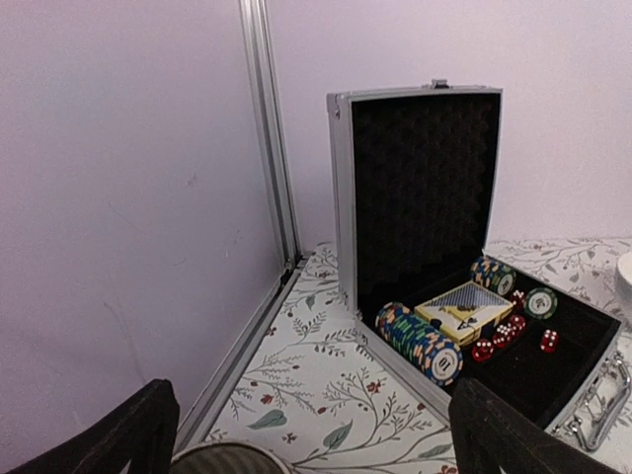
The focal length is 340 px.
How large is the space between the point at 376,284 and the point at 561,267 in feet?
0.97

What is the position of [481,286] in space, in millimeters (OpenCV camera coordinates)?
(189, 61, 344)

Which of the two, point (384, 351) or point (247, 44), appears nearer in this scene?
point (384, 351)

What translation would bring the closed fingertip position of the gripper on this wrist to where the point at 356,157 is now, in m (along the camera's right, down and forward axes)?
(0.034, -0.111, 0.166)

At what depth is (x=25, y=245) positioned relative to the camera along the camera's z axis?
166mm

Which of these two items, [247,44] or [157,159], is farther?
[247,44]

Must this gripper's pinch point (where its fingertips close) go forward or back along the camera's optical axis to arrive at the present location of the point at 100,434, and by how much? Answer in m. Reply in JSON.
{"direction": "back", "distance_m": 0.035}

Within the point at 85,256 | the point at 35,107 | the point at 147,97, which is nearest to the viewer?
the point at 35,107

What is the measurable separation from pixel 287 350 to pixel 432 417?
164 millimetres

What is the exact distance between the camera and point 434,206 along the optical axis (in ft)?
1.07

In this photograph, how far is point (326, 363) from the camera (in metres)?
0.31

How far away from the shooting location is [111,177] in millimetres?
242

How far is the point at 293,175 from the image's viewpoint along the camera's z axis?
538 mm

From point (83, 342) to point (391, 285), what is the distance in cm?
29.2

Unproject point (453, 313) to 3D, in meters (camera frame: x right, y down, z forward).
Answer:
(0.139, 0.081, 0.308)

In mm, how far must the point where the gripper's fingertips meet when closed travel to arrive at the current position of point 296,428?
187

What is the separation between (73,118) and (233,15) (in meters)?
0.32

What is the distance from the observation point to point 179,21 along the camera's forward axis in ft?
1.00

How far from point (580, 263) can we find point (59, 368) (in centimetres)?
61.5

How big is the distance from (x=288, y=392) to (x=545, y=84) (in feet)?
1.71

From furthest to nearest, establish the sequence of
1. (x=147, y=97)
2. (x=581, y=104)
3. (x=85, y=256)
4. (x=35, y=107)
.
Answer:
1. (x=581, y=104)
2. (x=147, y=97)
3. (x=85, y=256)
4. (x=35, y=107)

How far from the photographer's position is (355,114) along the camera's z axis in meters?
0.25

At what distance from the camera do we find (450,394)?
9.42 inches

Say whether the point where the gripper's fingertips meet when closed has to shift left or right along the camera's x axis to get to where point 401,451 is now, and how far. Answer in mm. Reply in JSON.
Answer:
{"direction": "right", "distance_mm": 66}

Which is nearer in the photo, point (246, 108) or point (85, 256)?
point (85, 256)

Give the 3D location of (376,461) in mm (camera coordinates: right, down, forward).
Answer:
(47, 169, 205)

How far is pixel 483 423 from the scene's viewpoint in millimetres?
73
